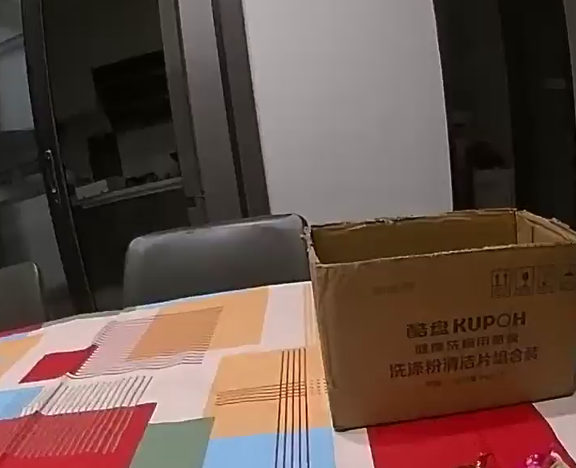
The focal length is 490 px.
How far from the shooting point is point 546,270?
36.0 cm

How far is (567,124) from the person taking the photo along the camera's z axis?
8.569ft

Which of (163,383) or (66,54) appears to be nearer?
(163,383)

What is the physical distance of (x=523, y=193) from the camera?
3.419m

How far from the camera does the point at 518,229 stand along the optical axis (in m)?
0.496

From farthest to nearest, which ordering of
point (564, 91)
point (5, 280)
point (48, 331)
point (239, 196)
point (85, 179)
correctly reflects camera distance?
point (85, 179), point (564, 91), point (239, 196), point (5, 280), point (48, 331)

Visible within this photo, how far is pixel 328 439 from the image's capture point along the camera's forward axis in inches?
15.43

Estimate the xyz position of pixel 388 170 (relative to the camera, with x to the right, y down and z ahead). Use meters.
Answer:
(0.316, -0.212, 1.561)

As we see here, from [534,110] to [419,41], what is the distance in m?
2.051

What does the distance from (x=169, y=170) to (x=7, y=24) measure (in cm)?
234.6

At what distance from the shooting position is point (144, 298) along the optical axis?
2.991 ft

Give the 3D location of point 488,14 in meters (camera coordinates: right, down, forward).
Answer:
(1.500, -1.827, 3.412)

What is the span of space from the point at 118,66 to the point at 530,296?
12.386ft

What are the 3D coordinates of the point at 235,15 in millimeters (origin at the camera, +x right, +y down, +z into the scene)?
(-170, -710, 1472)

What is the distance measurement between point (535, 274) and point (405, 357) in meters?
0.128

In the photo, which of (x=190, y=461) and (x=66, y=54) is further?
(x=66, y=54)

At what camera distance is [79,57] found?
3.501m

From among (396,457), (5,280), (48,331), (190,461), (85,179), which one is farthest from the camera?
(85,179)

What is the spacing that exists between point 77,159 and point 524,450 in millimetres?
4068

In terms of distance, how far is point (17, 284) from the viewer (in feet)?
3.027

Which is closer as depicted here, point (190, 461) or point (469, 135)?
point (190, 461)

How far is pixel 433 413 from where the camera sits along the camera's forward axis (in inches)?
15.49

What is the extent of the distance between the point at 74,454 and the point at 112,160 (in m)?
3.692
